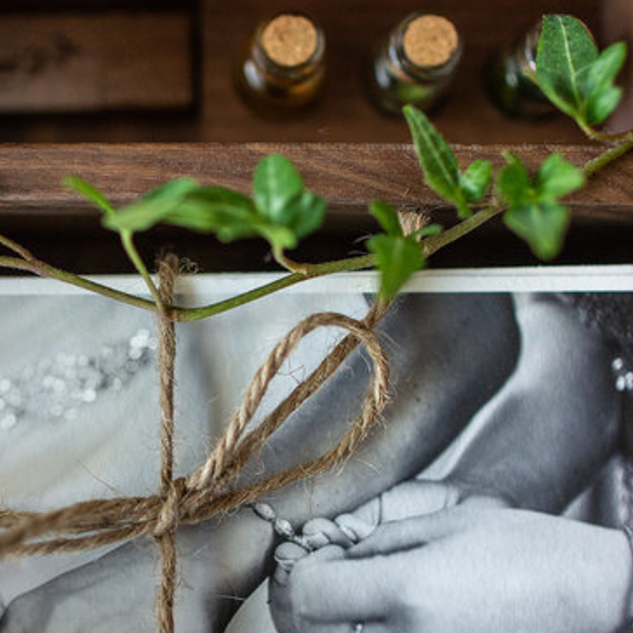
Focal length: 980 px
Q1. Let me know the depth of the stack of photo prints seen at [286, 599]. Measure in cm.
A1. It's roughly 16.2 cm from the lens.

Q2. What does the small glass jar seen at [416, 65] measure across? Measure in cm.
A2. My estimate is 2.0 cm.

